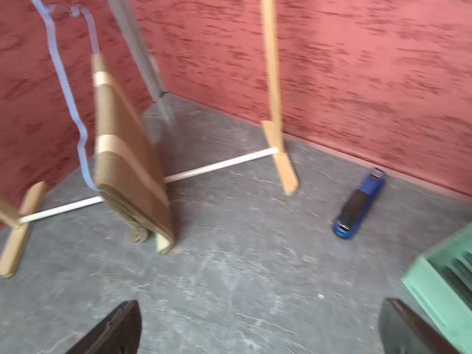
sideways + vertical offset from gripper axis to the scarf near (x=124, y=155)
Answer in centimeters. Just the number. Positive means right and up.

-20.9, -8.1

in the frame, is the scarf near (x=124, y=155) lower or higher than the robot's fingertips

higher

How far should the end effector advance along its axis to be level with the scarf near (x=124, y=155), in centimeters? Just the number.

31.4

